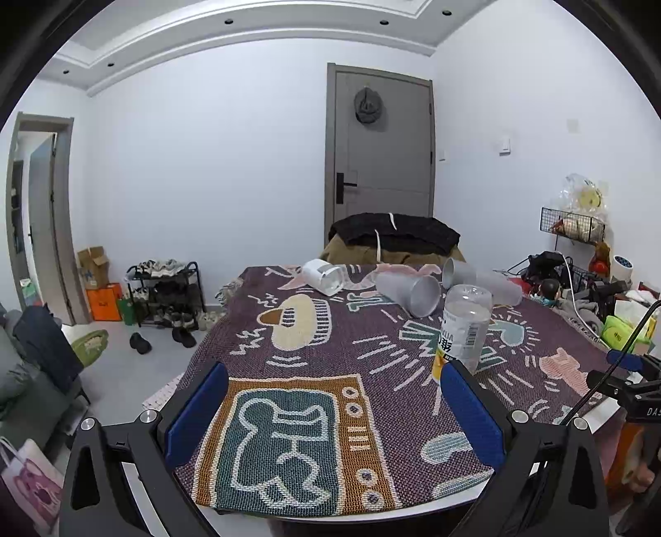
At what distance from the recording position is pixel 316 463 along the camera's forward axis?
19.8cm

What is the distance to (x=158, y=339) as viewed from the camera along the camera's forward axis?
1583 millimetres

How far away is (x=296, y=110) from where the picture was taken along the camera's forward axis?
1.516 meters

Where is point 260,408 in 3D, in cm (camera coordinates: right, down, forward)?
(-8.3, 14.0, 26.0)

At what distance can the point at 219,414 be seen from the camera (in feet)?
0.802

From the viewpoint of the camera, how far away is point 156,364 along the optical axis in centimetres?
131.6

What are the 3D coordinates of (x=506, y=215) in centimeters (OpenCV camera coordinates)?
(91.9, -38.0, 107.8)

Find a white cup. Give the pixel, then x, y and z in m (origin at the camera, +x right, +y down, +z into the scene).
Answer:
[324,274], at (-0.017, -0.027, 0.562)

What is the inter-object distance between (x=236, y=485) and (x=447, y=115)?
2.153m

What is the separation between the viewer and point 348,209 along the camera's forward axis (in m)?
1.832

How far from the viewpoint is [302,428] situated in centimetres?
23.9

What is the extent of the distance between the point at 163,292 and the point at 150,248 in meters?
0.415

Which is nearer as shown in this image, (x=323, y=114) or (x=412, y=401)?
(x=412, y=401)

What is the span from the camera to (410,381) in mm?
312

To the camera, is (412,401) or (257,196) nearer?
(412,401)

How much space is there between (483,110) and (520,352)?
1.486 metres

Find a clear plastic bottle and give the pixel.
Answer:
[465, 331]

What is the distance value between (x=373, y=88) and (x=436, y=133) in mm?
615

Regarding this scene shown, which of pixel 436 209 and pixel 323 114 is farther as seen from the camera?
pixel 436 209
